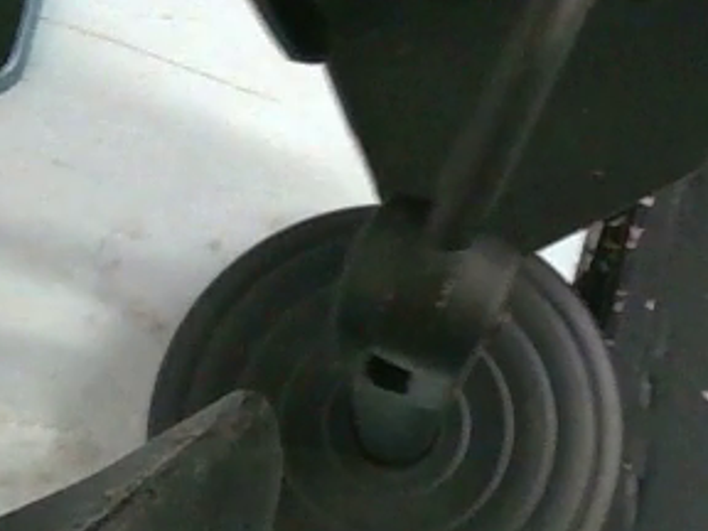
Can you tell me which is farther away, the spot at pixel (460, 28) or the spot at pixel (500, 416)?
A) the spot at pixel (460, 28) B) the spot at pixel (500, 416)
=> B) the spot at pixel (500, 416)
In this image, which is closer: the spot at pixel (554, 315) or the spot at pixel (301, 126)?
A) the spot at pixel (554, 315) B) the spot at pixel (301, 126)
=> A) the spot at pixel (554, 315)
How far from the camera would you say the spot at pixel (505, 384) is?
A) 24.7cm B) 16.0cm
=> A) 24.7cm
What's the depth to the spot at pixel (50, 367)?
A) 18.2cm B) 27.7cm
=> B) 27.7cm
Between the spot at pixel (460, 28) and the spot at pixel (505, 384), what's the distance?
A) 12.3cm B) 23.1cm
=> A) 12.3cm
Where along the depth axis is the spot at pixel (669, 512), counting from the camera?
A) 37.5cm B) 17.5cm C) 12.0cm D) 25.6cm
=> D) 25.6cm
